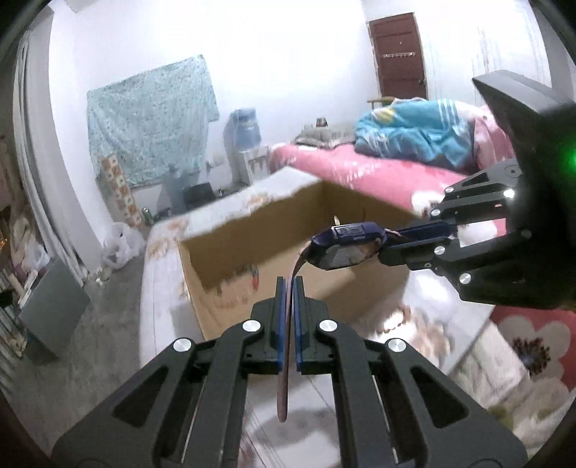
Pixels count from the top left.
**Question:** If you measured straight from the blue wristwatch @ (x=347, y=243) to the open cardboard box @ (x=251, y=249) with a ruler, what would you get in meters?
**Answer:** about 0.282 m

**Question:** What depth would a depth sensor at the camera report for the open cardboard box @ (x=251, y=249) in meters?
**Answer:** about 0.398 m

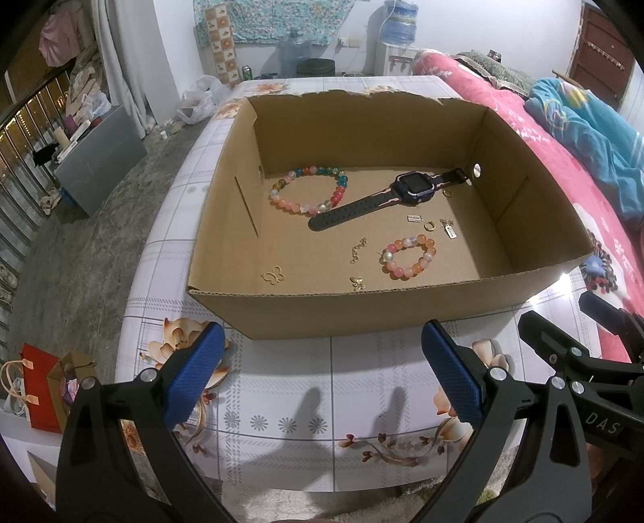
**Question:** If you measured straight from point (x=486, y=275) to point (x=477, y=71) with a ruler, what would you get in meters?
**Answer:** about 0.778 m

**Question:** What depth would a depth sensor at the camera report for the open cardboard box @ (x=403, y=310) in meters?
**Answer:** about 0.143 m

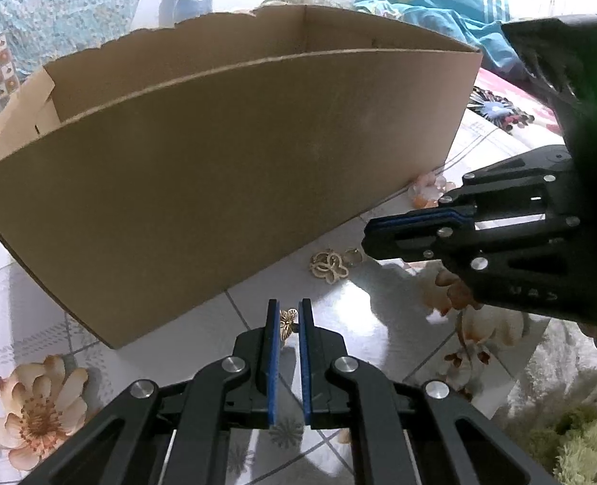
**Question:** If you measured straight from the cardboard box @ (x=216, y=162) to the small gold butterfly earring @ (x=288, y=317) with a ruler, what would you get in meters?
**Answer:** about 0.086 m

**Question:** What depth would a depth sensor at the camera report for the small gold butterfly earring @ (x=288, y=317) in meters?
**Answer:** about 0.145 m

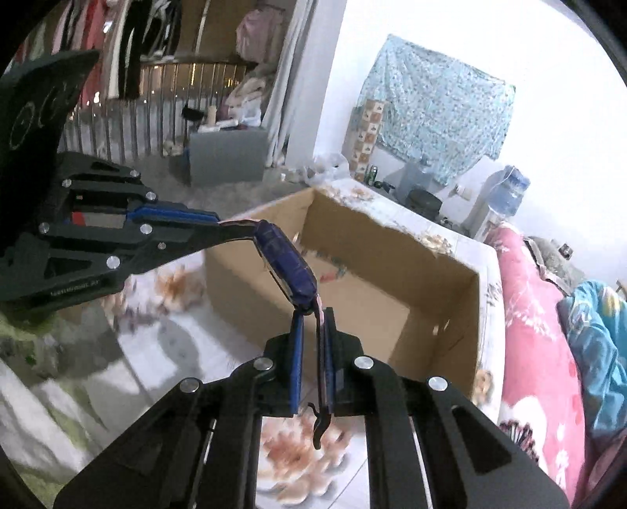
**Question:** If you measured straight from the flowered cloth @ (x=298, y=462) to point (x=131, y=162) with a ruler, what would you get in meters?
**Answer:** about 2.653 m

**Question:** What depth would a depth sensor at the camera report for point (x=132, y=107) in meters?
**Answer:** about 1.486 m

